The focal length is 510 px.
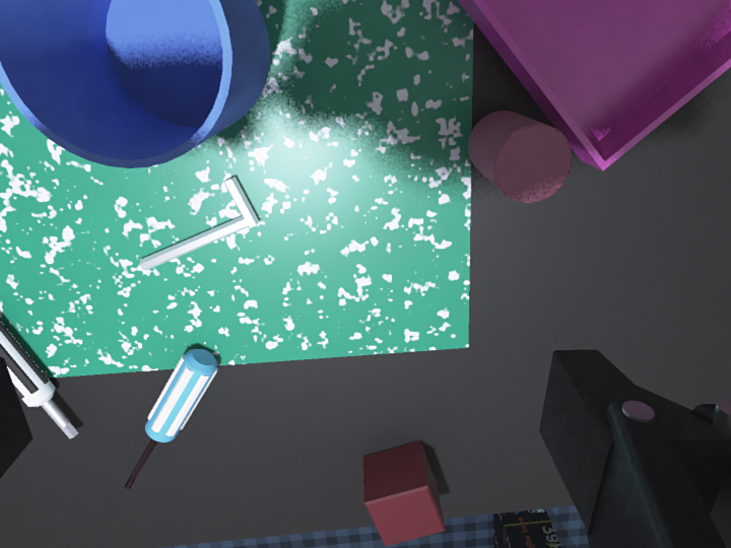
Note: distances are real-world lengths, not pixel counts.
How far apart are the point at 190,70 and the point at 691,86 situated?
239 mm

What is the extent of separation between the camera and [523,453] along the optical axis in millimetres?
359

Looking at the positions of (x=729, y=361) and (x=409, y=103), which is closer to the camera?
(x=409, y=103)

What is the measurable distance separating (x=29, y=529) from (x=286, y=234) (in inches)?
12.06

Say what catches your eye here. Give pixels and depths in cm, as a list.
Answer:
- screwdriver (178, 401): 30.7 cm
- cylinder (520, 155): 21.9 cm
- hex key (209, 234): 28.0 cm
- mug (132, 72): 24.8 cm
- cube (402, 494): 31.6 cm

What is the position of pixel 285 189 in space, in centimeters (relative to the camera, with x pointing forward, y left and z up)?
(27.7, 4.3, 4.6)

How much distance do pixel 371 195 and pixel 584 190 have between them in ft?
0.389

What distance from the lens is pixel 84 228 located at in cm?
28.4

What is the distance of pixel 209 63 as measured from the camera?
0.247 metres

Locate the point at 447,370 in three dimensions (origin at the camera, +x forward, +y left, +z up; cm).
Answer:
(32.9, -5.3, -6.3)

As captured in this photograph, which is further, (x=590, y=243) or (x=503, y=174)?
(x=590, y=243)

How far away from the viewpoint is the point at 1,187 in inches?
10.75

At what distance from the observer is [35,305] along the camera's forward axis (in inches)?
11.89

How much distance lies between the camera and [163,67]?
248mm

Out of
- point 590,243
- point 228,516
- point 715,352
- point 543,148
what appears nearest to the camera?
point 543,148

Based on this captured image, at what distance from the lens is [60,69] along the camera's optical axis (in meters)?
0.202

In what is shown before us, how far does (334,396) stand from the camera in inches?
13.19

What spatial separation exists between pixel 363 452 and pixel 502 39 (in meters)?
0.269
